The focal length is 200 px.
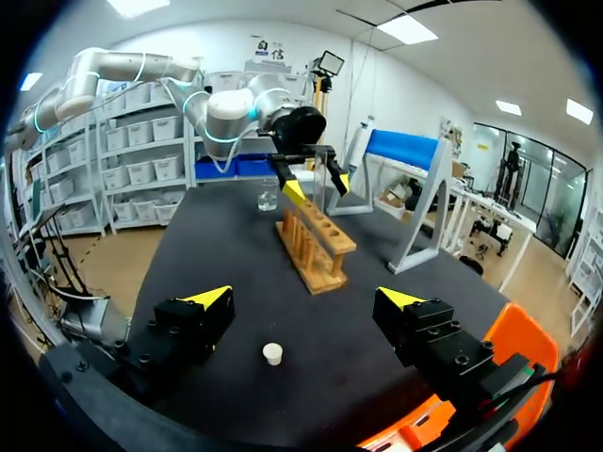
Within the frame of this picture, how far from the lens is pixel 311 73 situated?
5.296 ft

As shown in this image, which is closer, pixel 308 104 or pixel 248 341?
pixel 248 341

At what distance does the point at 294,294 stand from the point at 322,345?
0.10 m

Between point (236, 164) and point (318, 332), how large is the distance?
1.83 m

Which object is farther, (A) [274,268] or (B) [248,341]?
(A) [274,268]

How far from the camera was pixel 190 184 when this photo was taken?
1743 millimetres

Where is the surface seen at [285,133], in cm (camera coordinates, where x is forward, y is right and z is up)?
(32.4, -3.6, 15.2)

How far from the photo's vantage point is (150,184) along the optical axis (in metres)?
1.56

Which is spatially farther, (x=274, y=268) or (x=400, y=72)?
(x=400, y=72)

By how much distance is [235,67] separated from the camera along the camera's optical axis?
1.76 meters

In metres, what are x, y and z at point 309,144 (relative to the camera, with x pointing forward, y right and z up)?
(0.355, 0.007, 0.142)

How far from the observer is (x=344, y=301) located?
29.3 centimetres

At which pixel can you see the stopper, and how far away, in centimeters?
(271, 353), 18.1 centimeters

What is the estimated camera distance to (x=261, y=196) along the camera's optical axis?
1.915 feet

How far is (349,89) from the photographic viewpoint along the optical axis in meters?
2.35

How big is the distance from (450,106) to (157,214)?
18.722 feet

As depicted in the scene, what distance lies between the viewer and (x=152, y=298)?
0.24 m

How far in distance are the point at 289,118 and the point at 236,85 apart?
1.73 m
